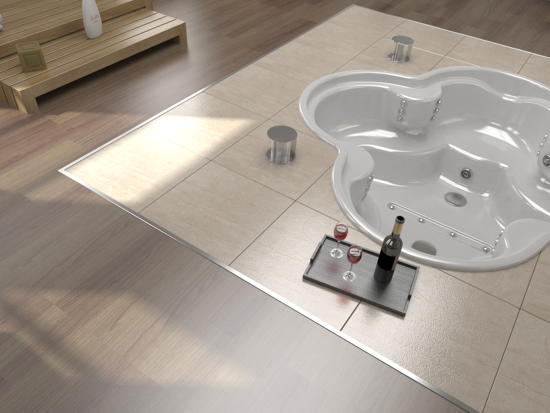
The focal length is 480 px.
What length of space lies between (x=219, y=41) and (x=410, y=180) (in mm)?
1689

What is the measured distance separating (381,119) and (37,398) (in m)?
2.64

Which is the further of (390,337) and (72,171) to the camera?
(72,171)

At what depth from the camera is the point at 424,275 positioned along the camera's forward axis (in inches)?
73.9

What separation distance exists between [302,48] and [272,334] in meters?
2.39

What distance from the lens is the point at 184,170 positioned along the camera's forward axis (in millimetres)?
2300

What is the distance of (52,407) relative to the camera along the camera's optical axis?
55.9 inches

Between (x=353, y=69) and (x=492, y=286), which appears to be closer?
(x=492, y=286)

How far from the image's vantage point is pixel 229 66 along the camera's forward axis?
10.3ft

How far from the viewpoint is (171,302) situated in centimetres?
172

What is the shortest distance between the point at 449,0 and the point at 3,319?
14.3 ft

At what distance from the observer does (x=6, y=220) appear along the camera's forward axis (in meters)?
1.99

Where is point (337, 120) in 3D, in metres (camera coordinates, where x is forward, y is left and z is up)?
(3.26, -0.42, 0.59)

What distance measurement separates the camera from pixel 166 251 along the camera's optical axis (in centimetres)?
191

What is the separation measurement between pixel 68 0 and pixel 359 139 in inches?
87.6

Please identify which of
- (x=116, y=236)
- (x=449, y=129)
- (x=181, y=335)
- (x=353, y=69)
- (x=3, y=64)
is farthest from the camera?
(x=449, y=129)

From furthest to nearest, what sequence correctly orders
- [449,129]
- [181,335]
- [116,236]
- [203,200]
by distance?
[449,129] → [203,200] → [116,236] → [181,335]

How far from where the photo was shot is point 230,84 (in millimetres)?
2966

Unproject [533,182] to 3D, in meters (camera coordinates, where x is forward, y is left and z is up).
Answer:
(2.99, -1.63, 0.15)

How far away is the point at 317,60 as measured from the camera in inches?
129

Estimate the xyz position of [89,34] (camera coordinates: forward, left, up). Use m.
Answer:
(3.01, 1.17, 1.09)

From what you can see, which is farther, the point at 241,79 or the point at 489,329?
the point at 241,79

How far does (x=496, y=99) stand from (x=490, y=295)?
1980 mm
